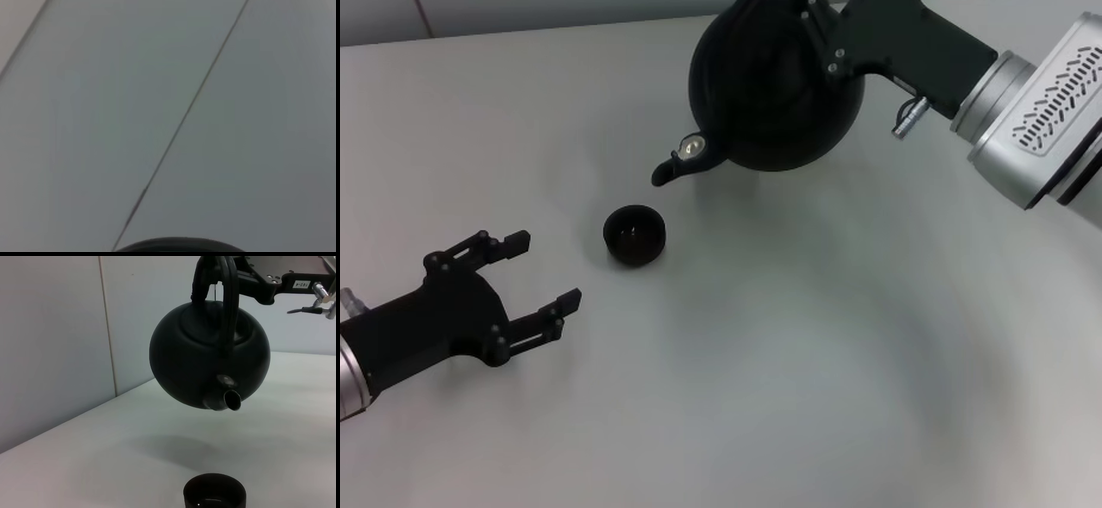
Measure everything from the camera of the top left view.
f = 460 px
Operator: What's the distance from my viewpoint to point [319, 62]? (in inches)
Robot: approx. 19.2 inches
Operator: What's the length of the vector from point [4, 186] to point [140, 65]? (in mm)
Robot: approx. 281 millimeters
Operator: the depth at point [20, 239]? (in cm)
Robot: approx. 65.2 centimeters
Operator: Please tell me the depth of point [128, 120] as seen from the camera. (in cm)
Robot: approx. 61.8 centimeters
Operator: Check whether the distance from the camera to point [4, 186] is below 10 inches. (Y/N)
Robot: N
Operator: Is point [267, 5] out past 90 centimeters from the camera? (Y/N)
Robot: N
